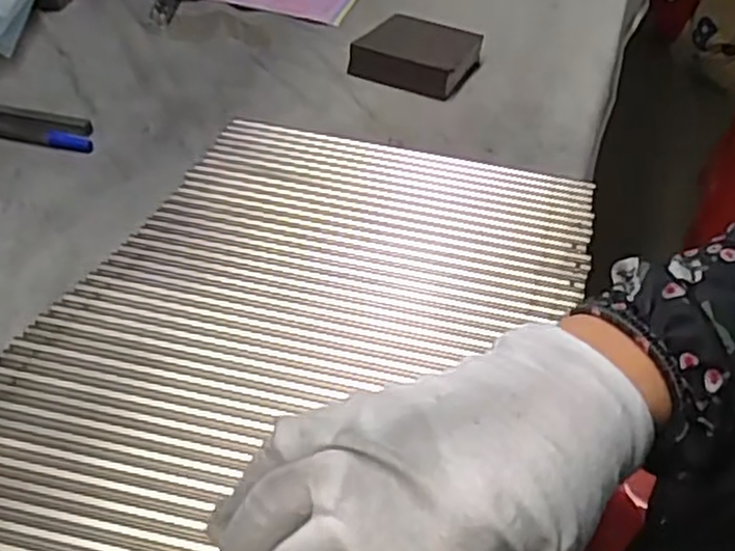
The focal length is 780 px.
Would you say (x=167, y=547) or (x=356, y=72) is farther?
(x=356, y=72)

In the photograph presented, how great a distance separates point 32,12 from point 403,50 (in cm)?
28.1

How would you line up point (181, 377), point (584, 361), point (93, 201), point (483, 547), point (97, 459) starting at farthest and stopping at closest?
point (93, 201), point (181, 377), point (97, 459), point (584, 361), point (483, 547)

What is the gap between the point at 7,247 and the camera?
417 millimetres

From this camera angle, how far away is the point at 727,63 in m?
1.93

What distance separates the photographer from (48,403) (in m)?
0.34

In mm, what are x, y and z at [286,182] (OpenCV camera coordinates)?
(-44, -54, 457)

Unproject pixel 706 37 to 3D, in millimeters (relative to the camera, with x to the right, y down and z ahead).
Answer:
(884, -617, 1937)

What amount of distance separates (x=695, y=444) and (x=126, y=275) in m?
0.27

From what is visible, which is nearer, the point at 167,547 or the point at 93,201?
the point at 167,547

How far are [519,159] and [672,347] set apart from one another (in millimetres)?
250

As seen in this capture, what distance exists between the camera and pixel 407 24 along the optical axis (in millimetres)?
581

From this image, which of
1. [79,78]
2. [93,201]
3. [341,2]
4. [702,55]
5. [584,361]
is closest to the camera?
[584,361]

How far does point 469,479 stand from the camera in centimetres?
22.7

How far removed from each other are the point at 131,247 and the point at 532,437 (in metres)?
0.25

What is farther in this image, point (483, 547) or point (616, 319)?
point (616, 319)

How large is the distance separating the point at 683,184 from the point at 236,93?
1.80 meters

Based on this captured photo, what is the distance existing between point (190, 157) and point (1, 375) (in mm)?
175

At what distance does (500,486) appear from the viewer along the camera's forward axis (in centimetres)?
22.6

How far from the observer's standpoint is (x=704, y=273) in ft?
0.95

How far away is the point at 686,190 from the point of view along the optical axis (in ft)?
6.77

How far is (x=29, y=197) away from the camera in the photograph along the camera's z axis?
447mm

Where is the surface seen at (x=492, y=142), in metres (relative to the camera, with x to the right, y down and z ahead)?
(0.083, -0.086, 0.502)
